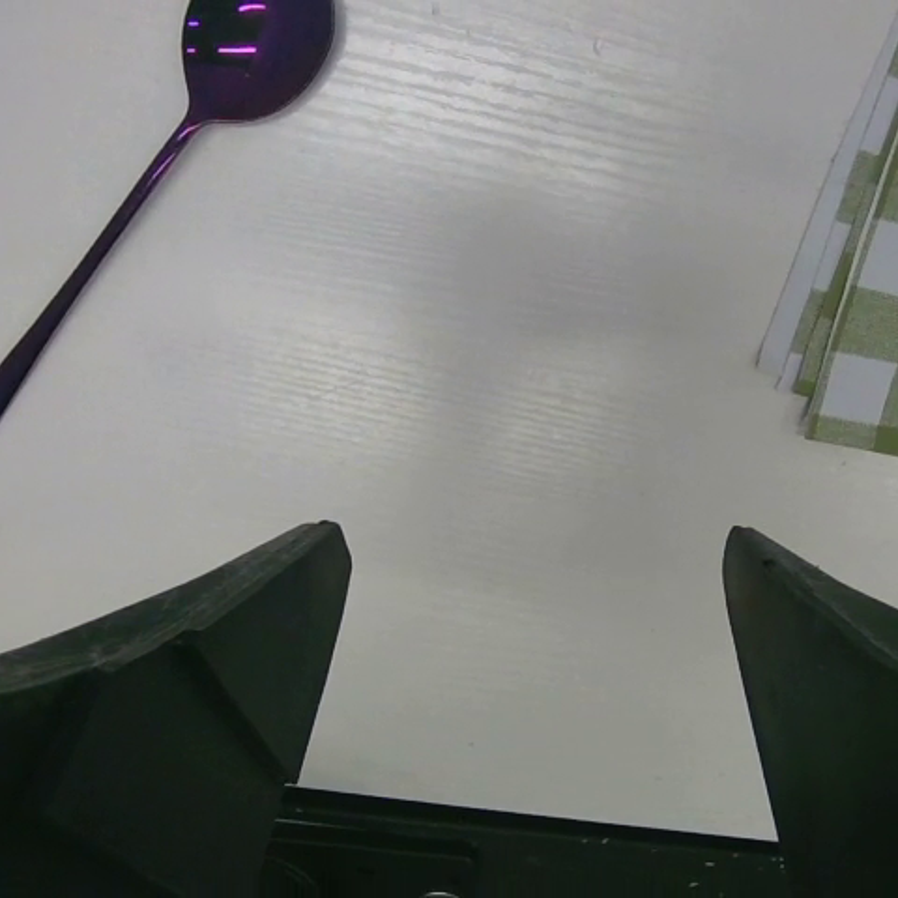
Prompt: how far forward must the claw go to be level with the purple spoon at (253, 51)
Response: Approximately 14.1 centimeters.

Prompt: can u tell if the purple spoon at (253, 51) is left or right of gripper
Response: Easy: left.

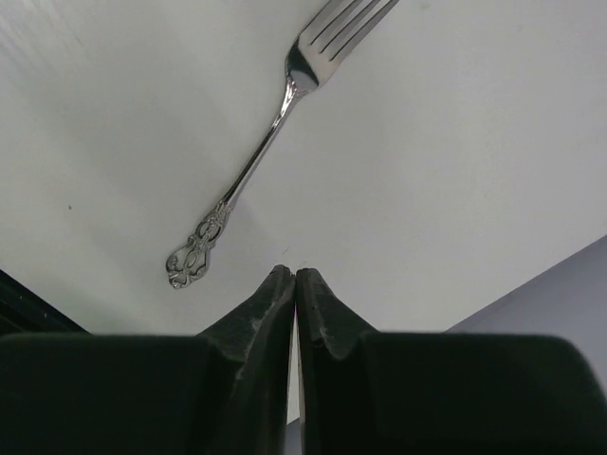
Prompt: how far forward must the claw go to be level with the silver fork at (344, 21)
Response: Approximately 11.3 centimeters.

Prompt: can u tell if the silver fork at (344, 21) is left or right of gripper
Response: Easy: right.

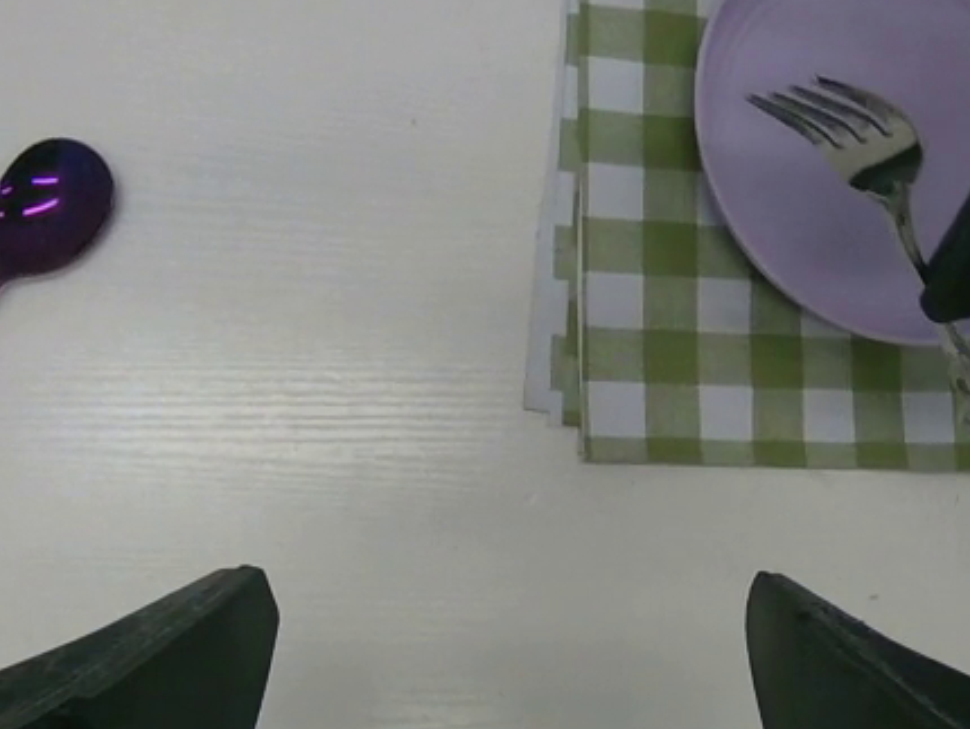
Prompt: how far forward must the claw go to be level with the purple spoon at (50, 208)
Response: Approximately 19.5 centimeters.

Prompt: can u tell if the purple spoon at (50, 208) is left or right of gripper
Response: Easy: left.

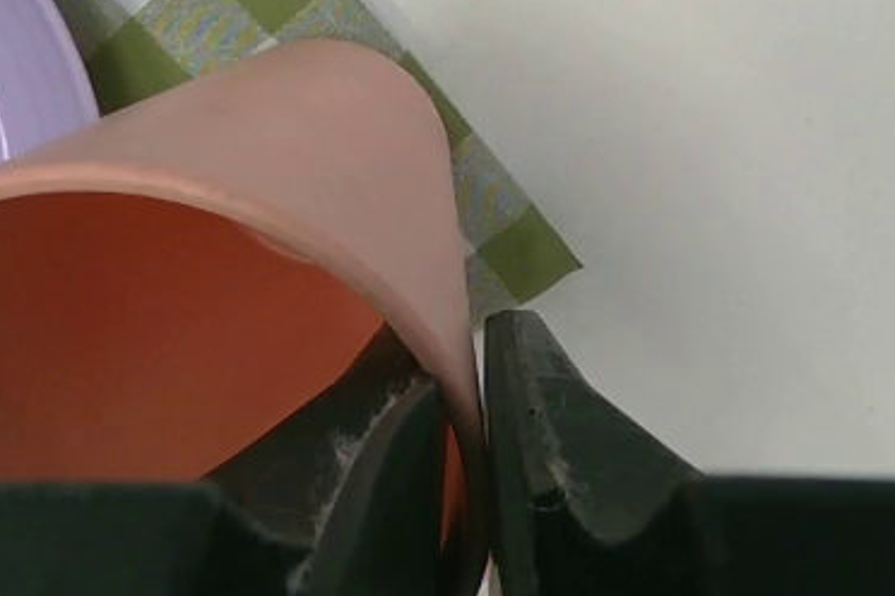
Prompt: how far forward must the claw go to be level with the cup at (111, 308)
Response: Approximately 1.8 centimeters.

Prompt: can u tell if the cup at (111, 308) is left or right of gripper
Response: Easy: left.

